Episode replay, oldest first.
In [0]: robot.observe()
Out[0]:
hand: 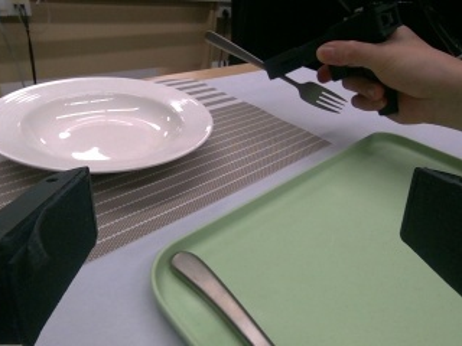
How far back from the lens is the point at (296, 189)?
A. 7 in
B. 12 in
B. 12 in
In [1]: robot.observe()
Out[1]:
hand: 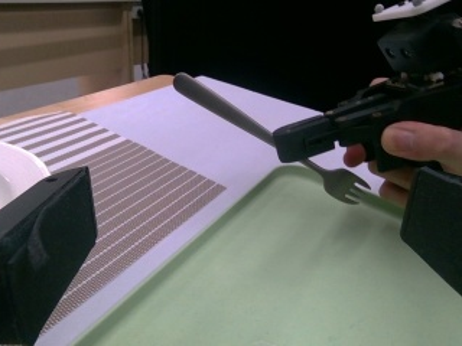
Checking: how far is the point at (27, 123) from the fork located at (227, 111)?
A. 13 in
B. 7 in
A. 13 in
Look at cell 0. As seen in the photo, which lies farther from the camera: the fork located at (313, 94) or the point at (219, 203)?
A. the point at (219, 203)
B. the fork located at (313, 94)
B. the fork located at (313, 94)
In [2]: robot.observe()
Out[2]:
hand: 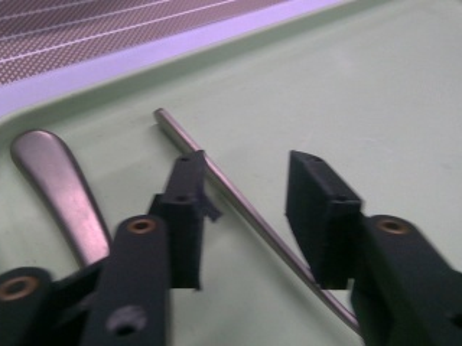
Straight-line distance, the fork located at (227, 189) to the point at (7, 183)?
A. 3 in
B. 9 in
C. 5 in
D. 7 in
A. 3 in
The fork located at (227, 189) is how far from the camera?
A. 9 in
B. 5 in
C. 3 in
B. 5 in
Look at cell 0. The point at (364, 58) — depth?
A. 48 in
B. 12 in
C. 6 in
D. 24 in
B. 12 in
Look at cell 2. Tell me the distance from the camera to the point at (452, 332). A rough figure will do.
2 in
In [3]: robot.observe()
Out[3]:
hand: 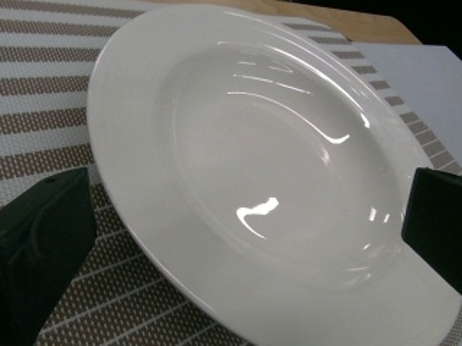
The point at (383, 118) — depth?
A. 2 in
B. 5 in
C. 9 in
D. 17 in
C. 9 in
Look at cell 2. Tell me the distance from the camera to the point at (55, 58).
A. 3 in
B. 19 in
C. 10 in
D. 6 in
D. 6 in
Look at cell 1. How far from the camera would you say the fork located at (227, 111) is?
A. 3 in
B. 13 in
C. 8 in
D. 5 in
C. 8 in
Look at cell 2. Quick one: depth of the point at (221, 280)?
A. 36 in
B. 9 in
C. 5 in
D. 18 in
C. 5 in
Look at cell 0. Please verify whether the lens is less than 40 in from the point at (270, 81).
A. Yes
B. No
A. Yes
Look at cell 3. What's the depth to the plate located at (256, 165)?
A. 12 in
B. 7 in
B. 7 in
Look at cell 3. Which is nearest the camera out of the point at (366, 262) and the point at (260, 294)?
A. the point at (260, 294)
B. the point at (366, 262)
A. the point at (260, 294)
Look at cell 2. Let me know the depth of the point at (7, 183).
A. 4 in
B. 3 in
A. 4 in
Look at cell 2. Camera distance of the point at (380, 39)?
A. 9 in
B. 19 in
A. 9 in
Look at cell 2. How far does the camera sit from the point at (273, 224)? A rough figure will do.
5 in
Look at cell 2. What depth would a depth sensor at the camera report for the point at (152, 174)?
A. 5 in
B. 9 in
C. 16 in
A. 5 in
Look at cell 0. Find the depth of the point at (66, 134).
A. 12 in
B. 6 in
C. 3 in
A. 12 in
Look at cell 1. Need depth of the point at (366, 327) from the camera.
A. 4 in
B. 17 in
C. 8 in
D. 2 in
C. 8 in
